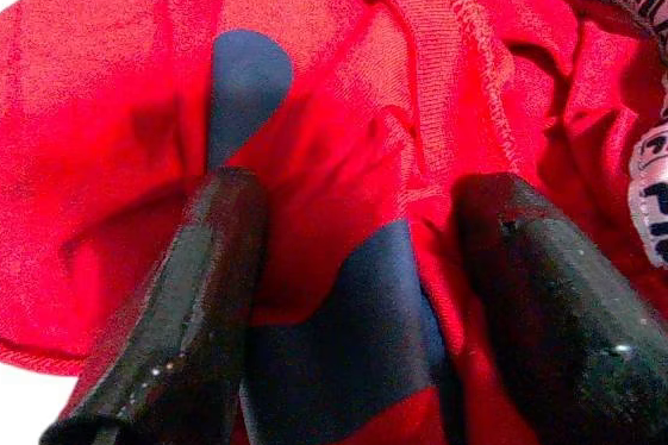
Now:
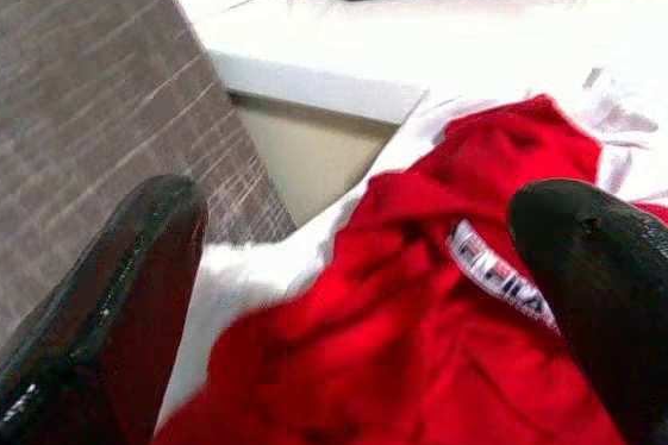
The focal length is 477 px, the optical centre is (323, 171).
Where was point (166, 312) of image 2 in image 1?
on the gripper
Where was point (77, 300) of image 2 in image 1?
on the gripper
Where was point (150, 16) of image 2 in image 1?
out of view
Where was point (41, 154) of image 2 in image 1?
out of view
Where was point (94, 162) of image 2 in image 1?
out of view
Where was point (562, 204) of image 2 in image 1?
on the gripper
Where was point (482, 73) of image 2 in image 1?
out of view
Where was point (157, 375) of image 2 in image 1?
on the gripper
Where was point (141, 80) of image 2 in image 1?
out of view
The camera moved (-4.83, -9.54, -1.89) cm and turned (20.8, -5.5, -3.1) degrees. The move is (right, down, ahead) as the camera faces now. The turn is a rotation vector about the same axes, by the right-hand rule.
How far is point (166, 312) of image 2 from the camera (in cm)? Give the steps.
Same point in image 1: it moves with the camera, so can't triangulate
Depth by eye ≈ 7.7 cm
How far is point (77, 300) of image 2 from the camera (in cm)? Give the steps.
Same point in image 1: it moves with the camera, so can't triangulate
Depth by eye ≈ 6.1 cm
